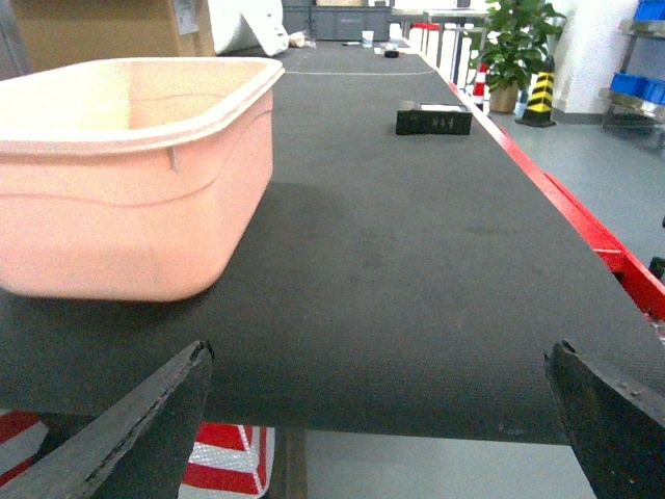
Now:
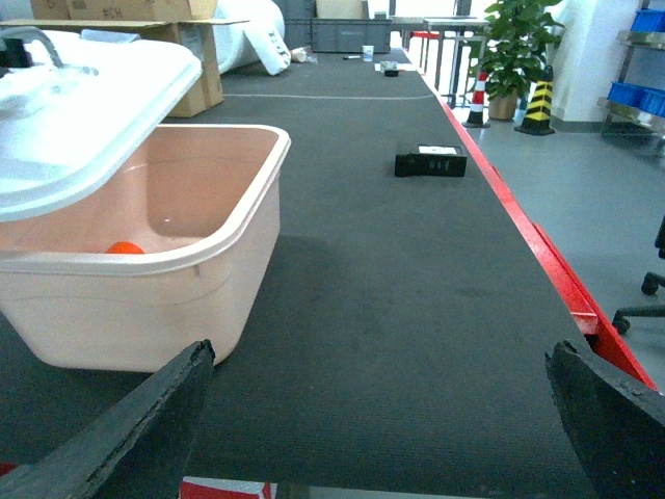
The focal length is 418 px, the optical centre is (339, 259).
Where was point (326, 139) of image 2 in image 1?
[324, 106]
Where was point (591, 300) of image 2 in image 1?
[615, 240]
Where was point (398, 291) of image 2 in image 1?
[401, 230]
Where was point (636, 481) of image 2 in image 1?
on the gripper
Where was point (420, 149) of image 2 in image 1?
[422, 107]
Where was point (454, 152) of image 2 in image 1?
[459, 109]
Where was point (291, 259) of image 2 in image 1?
[285, 202]
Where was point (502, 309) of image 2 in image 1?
[516, 246]
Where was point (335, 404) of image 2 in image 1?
[331, 334]
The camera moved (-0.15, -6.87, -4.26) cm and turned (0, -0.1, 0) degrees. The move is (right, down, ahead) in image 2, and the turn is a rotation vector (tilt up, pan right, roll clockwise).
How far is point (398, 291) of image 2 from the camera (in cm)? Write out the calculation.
In image 1: (401, 230)
Lens distortion: small
Without the rotation = (401, 230) rotated by (0, 0.1, 0) degrees = (402, 230)
Shift in y = 230 - 291 = -61 px
Pixels from centre = 230 - 259 = -29 px
Depth = (focal length · move down - pixels from centre · move ahead) / shift = (418 · (-6.87) - (-29) · (-4.26)) / (-61) = (-2871.66 - 123.54) / (-61) = -2995.2 / (-61) = 49.1 cm
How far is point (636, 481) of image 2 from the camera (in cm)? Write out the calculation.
In image 1: it moves with the camera, so can't triangulate
Depth by eye ≈ 7.4 cm
